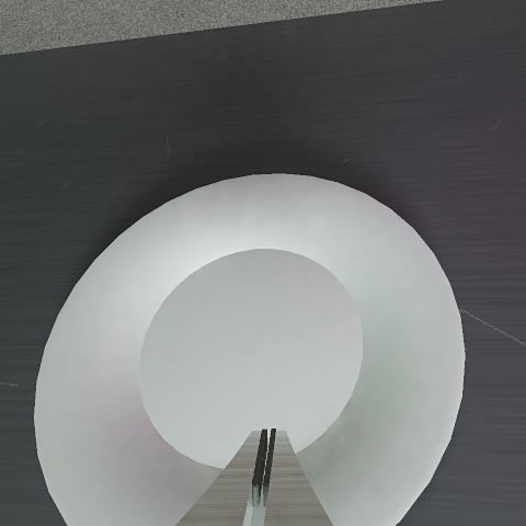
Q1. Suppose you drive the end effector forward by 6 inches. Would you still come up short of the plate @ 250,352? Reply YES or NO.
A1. NO

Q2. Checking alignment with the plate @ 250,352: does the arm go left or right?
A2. Left

